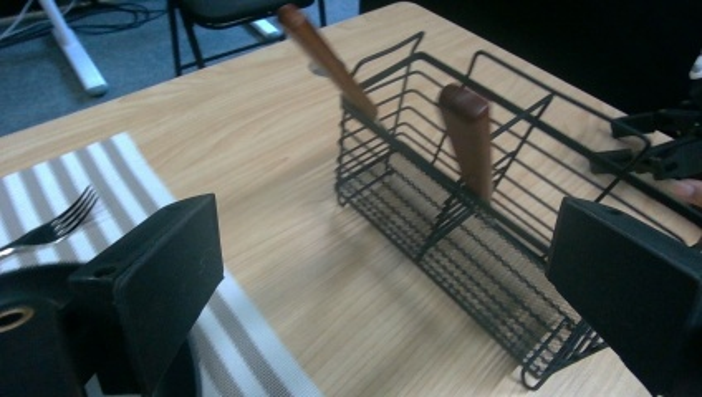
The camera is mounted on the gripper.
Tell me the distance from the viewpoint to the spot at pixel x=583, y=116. ~44.5 cm.
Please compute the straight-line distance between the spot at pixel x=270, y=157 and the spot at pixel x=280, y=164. ~1.4 cm.
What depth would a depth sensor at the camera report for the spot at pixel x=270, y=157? ~36.2 cm.
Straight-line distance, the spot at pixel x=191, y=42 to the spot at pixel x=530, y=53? ~109.9 cm.
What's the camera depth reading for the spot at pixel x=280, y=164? ~35.7 cm.
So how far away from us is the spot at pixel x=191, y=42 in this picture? ~94.3 cm.
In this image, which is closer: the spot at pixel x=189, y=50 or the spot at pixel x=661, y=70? The spot at pixel x=661, y=70.
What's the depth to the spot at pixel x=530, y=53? ~125.1 cm.
